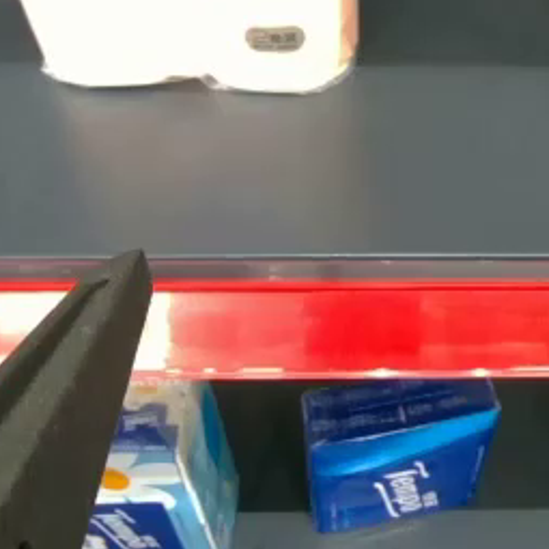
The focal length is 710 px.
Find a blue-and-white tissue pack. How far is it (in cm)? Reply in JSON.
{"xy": [399, 431], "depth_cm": 52.3}
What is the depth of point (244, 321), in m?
0.270
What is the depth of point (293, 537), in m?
0.623
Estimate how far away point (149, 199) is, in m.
0.289
